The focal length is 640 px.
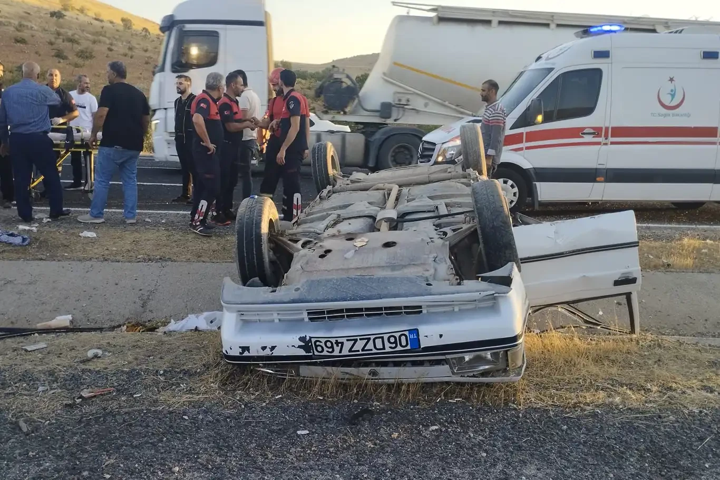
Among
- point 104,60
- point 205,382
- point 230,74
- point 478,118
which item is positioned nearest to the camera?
point 205,382

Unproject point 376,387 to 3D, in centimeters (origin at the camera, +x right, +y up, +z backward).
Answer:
(9, -82, -355)

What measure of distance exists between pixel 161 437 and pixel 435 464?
4.34 feet

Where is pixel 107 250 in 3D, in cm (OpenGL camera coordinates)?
(-260, -11, -659)

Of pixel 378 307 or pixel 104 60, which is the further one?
pixel 104 60

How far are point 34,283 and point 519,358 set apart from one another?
439 centimetres

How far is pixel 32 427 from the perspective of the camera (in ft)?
10.6

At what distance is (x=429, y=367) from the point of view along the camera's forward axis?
3316 millimetres

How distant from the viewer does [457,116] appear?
12.2 meters

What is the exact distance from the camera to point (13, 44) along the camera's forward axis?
40469 millimetres

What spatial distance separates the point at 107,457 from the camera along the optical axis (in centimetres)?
291

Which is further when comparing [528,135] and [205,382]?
[528,135]

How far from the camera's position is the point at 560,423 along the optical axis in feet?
10.6

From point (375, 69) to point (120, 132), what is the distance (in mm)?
6530

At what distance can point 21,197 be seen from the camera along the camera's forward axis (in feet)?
24.3

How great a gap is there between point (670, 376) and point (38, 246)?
5879 millimetres

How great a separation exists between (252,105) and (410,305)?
6147 mm

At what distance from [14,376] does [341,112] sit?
951cm

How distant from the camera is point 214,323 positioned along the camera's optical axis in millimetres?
4914

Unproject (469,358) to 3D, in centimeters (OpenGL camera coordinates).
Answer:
(56, -60, -325)

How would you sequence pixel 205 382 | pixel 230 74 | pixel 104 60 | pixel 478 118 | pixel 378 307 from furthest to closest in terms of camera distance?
1. pixel 104 60
2. pixel 478 118
3. pixel 230 74
4. pixel 205 382
5. pixel 378 307

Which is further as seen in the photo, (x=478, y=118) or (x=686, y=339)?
(x=478, y=118)

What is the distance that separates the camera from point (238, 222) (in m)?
4.19
